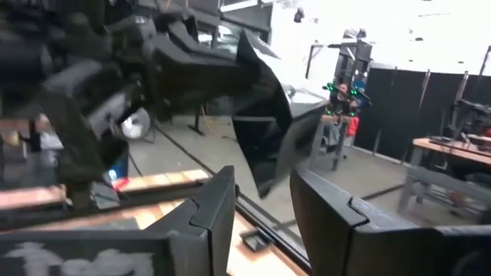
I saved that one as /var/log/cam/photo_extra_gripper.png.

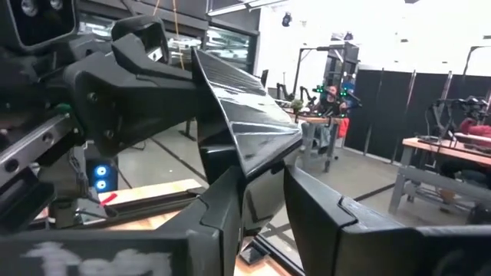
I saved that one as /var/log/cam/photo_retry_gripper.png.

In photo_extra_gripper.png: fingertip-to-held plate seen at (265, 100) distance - 7cm
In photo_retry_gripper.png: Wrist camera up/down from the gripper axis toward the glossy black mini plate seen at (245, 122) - Up
